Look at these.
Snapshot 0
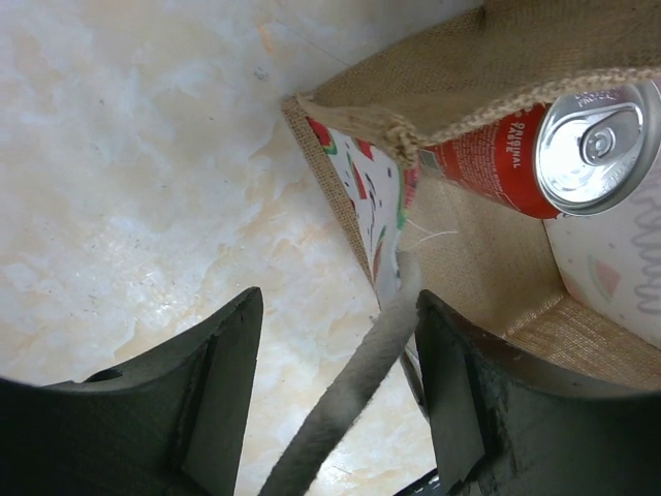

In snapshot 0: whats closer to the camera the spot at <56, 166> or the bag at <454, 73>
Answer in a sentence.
Of the spot at <56, 166> and the bag at <454, 73>, the lower depth value goes to the bag at <454, 73>.
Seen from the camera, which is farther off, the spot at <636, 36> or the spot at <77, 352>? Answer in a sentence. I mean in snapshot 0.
From the camera's viewpoint, the farther of the spot at <636, 36> and the spot at <77, 352> is the spot at <77, 352>.
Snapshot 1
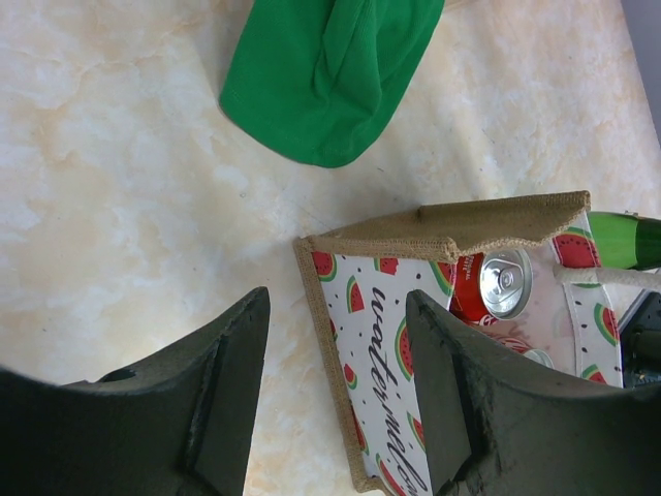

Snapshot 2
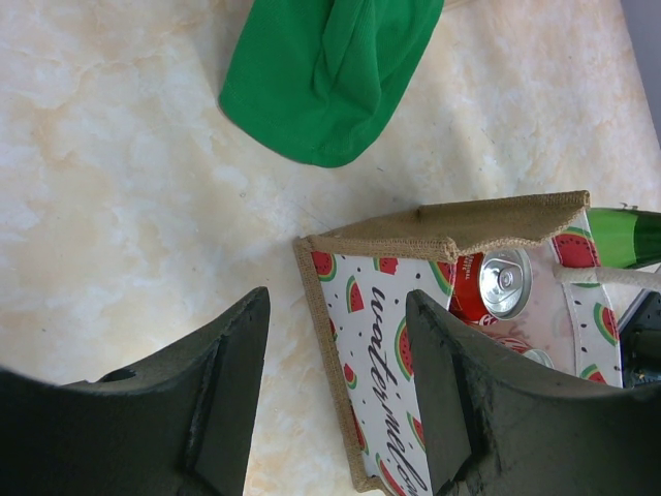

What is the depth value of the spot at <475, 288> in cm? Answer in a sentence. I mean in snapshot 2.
The z-distance from the camera to the spot at <475, 288> is 25.6 cm.
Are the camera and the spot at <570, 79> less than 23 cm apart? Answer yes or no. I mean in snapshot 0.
Yes
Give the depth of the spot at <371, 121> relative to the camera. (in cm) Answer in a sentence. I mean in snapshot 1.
The camera sees the spot at <371, 121> at a depth of 34.7 cm.
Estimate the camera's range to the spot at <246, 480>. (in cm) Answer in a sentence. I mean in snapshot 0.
The picture puts the spot at <246, 480> at a depth of 30.8 cm.
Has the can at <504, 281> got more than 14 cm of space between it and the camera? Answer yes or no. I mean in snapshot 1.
Yes
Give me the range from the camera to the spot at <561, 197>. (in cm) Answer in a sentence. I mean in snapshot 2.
Along the camera's viewing axis, the spot at <561, 197> is 25.3 cm out.
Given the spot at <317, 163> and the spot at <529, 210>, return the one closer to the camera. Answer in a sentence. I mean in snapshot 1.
Comparing the spot at <317, 163> and the spot at <529, 210>, the smaller distance from the camera belongs to the spot at <529, 210>.
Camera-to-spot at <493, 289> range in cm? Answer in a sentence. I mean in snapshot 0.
The camera's distance to the spot at <493, 289> comes out to 29.6 cm.
